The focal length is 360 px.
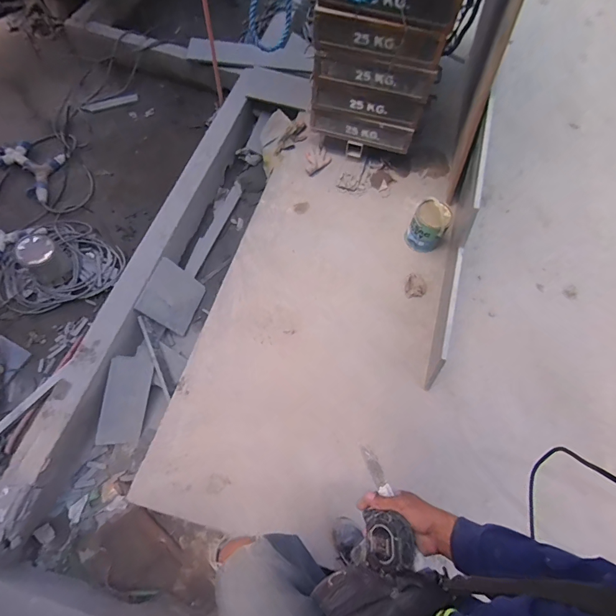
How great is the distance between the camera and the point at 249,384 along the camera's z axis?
1.41m

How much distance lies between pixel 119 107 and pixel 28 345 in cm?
149.8

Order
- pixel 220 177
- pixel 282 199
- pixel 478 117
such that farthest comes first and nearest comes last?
pixel 220 177 → pixel 282 199 → pixel 478 117

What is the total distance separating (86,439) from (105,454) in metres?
0.11

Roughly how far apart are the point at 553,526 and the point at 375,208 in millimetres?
1546

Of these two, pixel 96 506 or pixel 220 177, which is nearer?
pixel 96 506

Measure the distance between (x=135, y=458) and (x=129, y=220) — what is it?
1.19 meters

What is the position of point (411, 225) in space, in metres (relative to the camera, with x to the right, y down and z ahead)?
(0.479, -0.381, 1.671)

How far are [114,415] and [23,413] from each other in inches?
13.80

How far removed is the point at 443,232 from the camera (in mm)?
1629

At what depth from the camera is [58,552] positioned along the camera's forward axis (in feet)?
4.29

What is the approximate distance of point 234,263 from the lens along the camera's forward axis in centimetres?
167.0

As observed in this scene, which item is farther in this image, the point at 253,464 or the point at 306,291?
the point at 306,291

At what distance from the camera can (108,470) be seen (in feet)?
4.65

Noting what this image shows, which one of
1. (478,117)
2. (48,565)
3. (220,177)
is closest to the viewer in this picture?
(48,565)

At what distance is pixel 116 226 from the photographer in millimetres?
1871

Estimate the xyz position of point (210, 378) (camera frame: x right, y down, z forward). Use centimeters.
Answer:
(-37.4, 27.1, 138.9)

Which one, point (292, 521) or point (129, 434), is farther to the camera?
point (129, 434)

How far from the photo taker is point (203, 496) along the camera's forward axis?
1.24m

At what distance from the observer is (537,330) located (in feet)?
5.26

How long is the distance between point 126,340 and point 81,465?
498 mm

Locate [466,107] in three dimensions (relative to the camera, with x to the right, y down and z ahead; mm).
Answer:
(789, -993, 1793)

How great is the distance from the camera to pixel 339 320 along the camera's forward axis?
1559 mm
